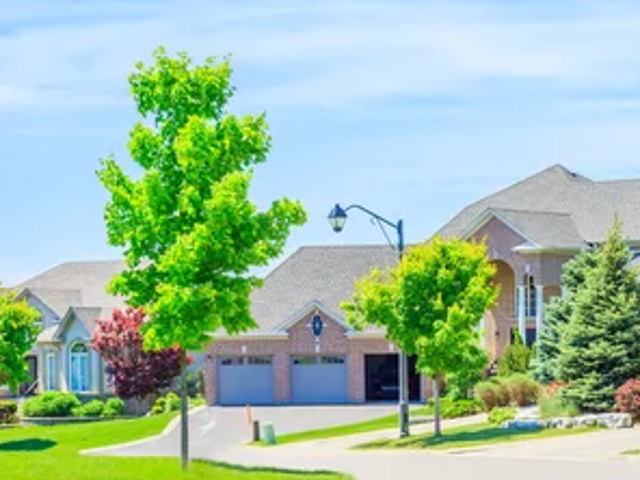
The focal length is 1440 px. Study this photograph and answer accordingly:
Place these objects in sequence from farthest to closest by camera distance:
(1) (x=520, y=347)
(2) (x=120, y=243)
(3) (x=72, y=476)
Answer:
(1) (x=520, y=347)
(2) (x=120, y=243)
(3) (x=72, y=476)

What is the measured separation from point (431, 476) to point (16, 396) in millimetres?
52321

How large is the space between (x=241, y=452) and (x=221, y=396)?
2061cm

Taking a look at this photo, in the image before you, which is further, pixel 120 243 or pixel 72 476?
pixel 120 243

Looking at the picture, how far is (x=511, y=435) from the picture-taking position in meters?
41.7

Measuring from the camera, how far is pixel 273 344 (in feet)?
213

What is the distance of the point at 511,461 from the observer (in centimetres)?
3351

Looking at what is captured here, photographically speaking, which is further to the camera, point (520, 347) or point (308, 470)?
point (520, 347)

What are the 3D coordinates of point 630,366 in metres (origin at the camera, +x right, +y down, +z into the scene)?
(9.76, 3.98, 45.05)

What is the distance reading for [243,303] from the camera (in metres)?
30.2

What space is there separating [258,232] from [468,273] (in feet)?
49.9

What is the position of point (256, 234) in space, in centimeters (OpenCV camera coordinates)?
(-129, -11, 2929)

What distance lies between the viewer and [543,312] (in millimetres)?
58040

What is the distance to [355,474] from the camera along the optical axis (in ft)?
102

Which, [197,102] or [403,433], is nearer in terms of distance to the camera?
[197,102]

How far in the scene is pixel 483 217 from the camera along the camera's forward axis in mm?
61005

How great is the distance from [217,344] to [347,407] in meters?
7.01

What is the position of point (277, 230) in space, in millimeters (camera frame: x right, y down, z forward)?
(-868, -201, 29742)

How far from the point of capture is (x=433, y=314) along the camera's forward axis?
43139 mm

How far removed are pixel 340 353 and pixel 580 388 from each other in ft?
68.2

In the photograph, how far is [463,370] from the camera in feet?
142

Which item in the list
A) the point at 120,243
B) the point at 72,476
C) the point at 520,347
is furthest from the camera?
the point at 520,347

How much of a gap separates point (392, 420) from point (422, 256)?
12.3 m
